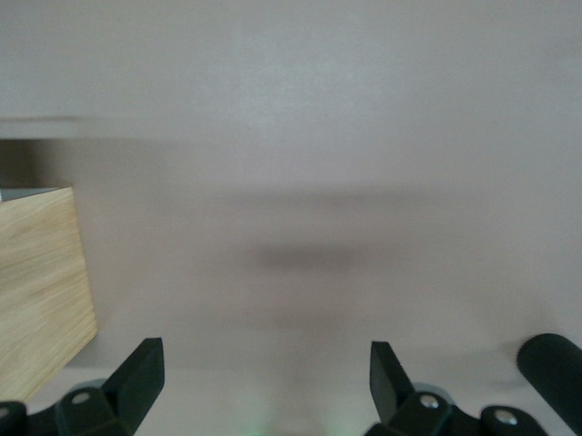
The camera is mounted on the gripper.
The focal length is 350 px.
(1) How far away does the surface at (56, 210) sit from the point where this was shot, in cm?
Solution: approx. 51.5 cm
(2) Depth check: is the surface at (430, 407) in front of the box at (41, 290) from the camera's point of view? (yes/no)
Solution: yes
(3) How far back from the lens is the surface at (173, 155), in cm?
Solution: approx. 52.8 cm
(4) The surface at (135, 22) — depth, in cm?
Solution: approx. 48.4 cm
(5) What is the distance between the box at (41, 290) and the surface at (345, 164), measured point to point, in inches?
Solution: approx. 18.2 in
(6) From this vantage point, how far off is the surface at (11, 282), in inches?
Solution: approx. 16.9 in
